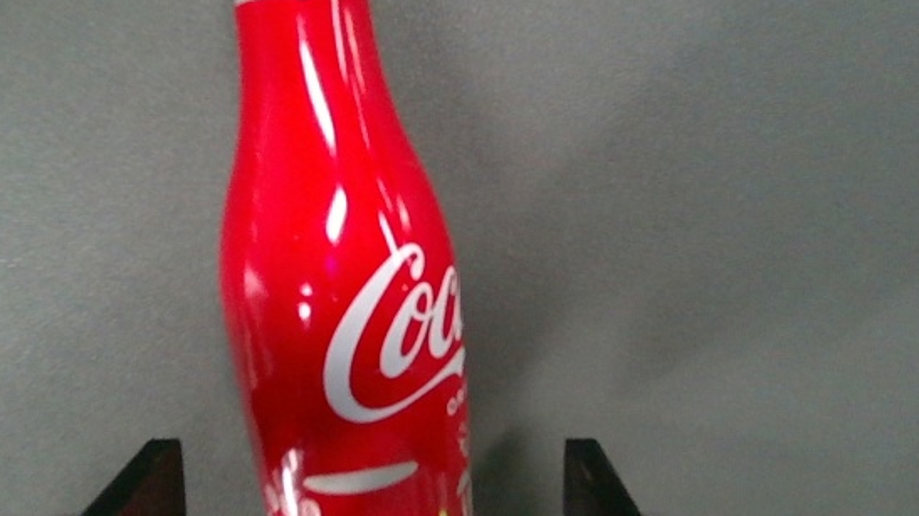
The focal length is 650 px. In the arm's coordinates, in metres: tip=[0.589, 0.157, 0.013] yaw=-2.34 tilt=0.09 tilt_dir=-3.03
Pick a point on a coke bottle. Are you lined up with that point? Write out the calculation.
Coke bottle: pixel (338, 266)
Where the gripper would land: (366, 452)
Error right in the picture ≈ -0.003 m
Error up in the picture ≈ 0.053 m
Picture right, in the arm's axes = (cos(yaw), sin(yaw)) = (cos(-2.34), sin(-2.34)) = (-0.696, -0.718)
Picture up, in the arm's axes = (-sin(yaw), cos(yaw)) = (0.718, -0.696)
Move = error right × picture right + error up × picture up = -0.003 × (-0.696, -0.718) + 0.053 × (0.718, -0.696) = (0.040, -0.035) m
Goal = tip + move = (0.589, 0.157) + (0.040, -0.035) = (0.629, 0.122) m
Length of the move = √(0.040² + (-0.035)²) = 0.053 m
Lined up (within 0.02 m)? 0.053 ≥ 0.02, so no
